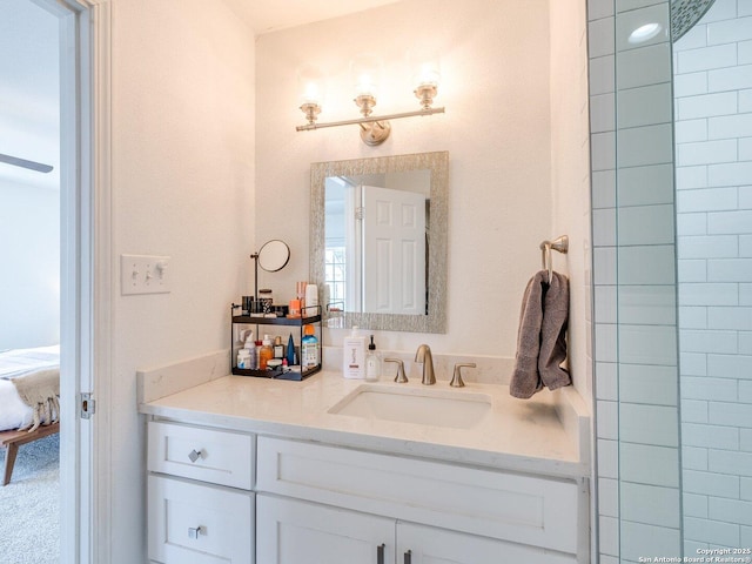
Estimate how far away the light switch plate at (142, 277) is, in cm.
114.4
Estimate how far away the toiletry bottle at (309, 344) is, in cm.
148.3
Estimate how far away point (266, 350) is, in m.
1.51
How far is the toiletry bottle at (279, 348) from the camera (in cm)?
153.2
